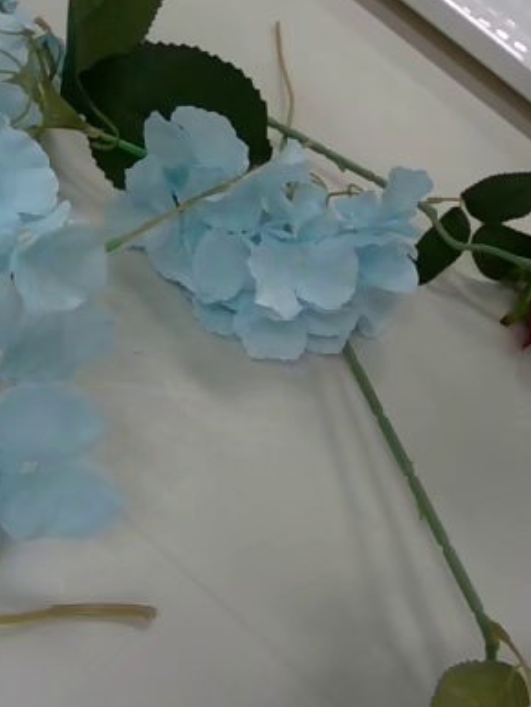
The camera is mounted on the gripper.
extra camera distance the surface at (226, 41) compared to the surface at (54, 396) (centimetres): 25.0
